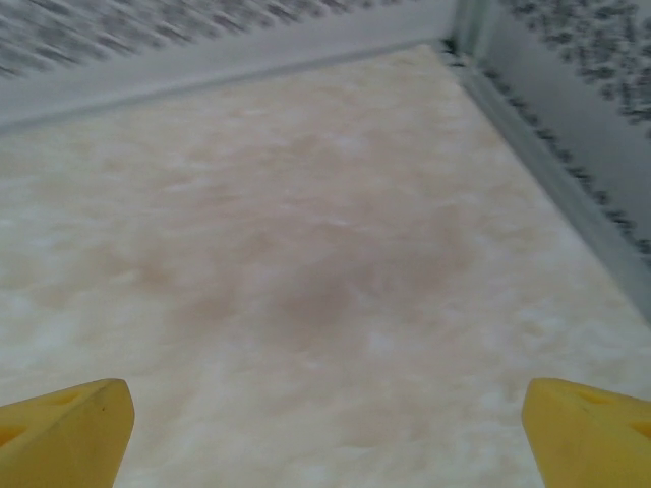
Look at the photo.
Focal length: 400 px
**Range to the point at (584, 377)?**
approximately 26.3 centimeters

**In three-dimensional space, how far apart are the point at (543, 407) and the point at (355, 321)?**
approximately 20.7 centimeters

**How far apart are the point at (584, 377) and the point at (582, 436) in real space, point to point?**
approximately 23.2 centimeters

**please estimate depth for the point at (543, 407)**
approximately 8.6 centimeters

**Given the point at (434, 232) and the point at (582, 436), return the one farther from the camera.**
the point at (434, 232)

